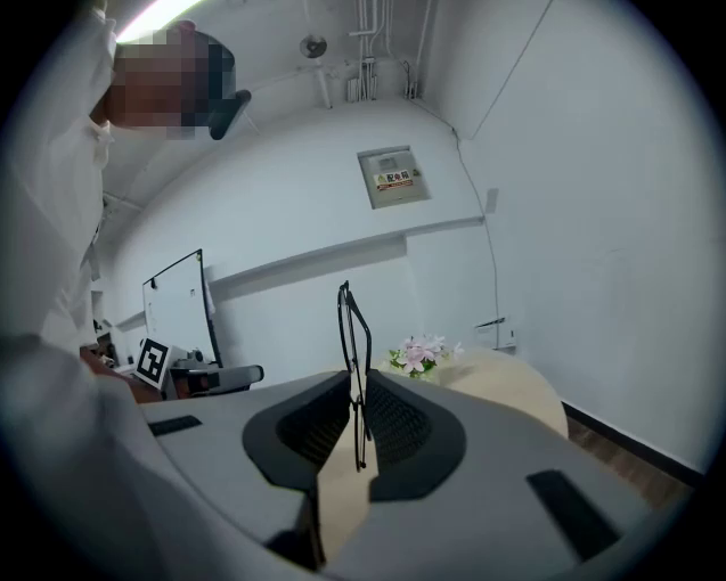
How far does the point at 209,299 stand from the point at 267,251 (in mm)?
634

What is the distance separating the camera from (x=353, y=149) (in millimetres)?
1206

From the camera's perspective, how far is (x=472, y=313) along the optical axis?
3.830 ft

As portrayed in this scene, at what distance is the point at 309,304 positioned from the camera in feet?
4.39

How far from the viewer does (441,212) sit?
1.14m

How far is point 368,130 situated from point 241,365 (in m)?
2.50

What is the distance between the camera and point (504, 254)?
109.2 cm

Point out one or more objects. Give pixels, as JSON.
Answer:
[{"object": "glasses", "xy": [348, 335]}]

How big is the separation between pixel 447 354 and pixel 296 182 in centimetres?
154.3

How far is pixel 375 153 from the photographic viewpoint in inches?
48.31

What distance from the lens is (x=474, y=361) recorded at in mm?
597

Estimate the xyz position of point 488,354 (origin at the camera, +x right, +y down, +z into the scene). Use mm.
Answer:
(534, 279, 618)

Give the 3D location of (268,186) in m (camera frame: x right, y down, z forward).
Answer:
(-0.826, -0.905, 1.237)

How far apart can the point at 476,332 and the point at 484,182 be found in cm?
116.6

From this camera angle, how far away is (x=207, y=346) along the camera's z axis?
1.04 metres
